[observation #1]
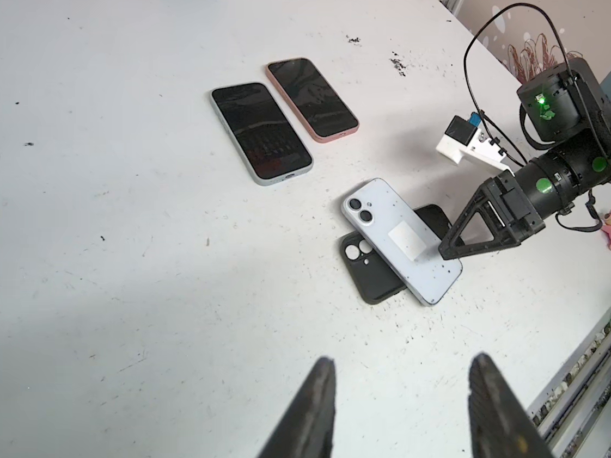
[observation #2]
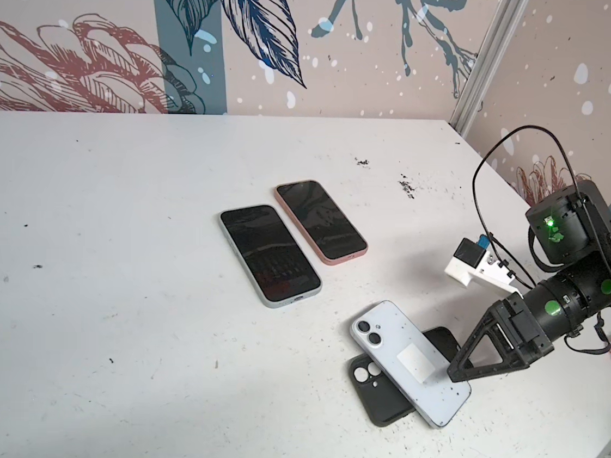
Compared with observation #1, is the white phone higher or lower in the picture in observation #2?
Lower
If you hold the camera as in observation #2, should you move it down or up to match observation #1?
Down
